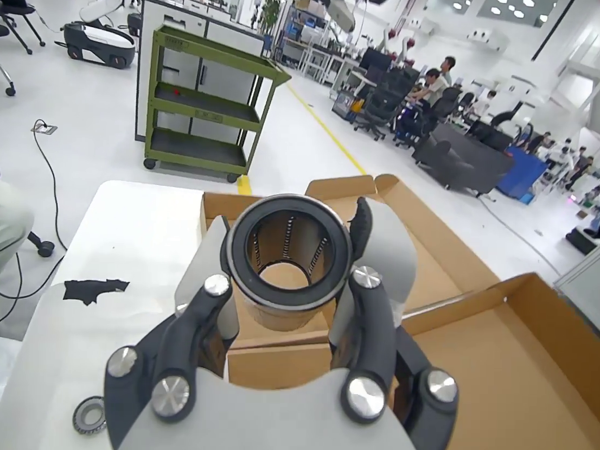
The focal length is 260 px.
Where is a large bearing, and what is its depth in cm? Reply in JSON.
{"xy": [299, 232], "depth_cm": 11.8}
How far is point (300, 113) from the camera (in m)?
3.470
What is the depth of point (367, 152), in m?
3.191
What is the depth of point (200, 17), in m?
1.421
